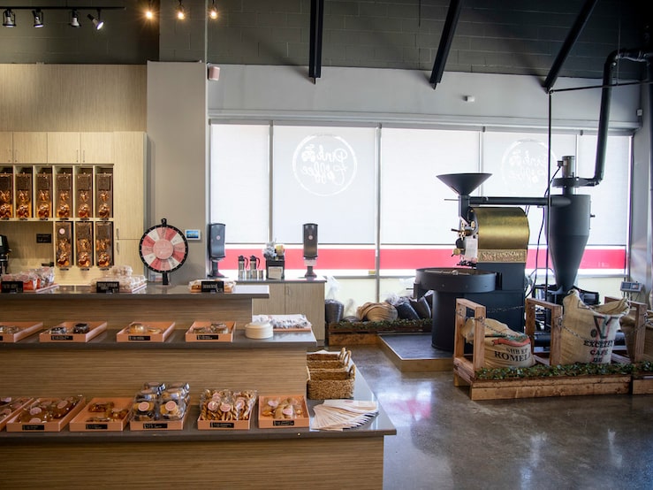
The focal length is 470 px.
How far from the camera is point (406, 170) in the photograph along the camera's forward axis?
7216mm

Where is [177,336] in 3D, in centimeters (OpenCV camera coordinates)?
(-85, 52, 264)

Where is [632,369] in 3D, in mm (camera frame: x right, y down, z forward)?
(2878, 1170, 4503)

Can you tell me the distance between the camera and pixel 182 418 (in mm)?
2399

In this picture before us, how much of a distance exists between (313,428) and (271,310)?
3612 millimetres

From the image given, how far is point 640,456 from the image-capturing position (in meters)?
3.28

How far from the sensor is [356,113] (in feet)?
22.4

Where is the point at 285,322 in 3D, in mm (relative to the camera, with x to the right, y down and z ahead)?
(-265, 501, 3018)

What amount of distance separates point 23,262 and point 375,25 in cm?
587

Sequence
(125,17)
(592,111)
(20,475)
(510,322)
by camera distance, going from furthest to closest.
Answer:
(592,111)
(125,17)
(510,322)
(20,475)

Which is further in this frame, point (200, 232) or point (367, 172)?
point (367, 172)

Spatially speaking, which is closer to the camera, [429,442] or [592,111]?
[429,442]

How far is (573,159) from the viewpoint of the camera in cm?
619

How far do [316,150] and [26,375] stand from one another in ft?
16.9

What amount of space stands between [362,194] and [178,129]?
2808mm

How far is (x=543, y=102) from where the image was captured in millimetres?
7303

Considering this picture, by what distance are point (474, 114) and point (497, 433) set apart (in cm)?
499

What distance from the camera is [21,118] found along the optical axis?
232 inches

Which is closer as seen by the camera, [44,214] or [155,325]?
[155,325]

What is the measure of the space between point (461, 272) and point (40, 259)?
522 cm

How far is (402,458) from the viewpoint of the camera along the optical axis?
3149 millimetres

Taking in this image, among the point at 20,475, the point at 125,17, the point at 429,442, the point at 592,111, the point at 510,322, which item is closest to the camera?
the point at 20,475

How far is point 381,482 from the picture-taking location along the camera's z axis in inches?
97.9
